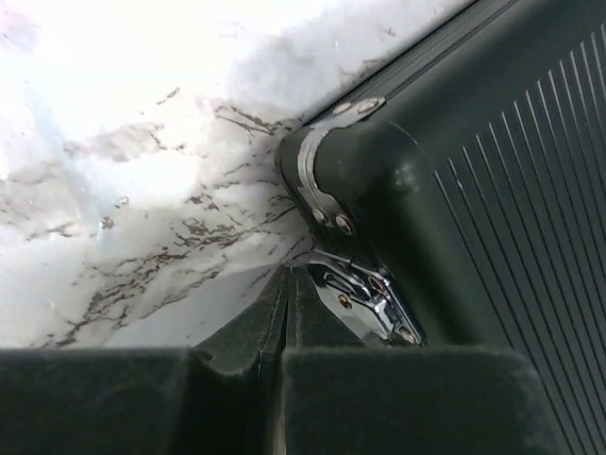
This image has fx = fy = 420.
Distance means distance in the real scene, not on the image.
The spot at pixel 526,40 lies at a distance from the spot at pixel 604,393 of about 124 mm.
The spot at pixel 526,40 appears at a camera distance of 102 mm.
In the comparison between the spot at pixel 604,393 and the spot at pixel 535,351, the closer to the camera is the spot at pixel 535,351.
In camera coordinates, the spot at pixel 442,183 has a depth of 94 mm.
